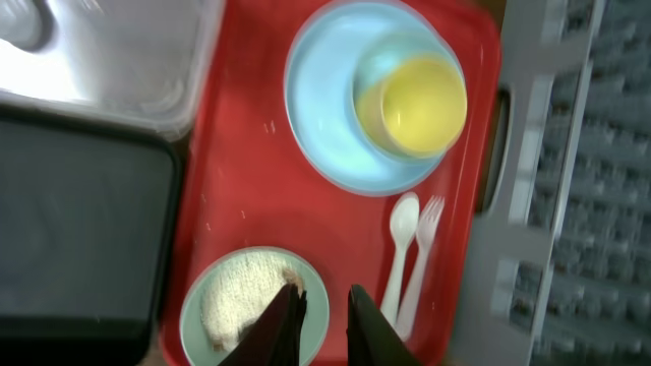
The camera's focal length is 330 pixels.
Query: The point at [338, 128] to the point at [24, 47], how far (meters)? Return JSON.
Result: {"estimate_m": 0.256}
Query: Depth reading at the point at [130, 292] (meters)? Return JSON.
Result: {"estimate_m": 0.279}
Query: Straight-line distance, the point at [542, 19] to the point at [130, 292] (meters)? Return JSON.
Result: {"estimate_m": 0.469}
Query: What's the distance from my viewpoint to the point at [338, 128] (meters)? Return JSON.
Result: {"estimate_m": 0.323}
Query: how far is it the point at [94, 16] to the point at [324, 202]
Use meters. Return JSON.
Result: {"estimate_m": 0.248}
